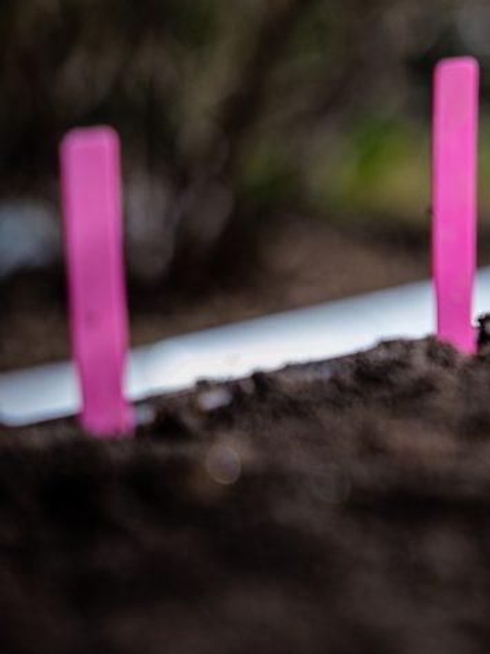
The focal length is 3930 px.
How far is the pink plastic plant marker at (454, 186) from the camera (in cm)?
130.6
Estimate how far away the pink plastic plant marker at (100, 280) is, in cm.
124.8
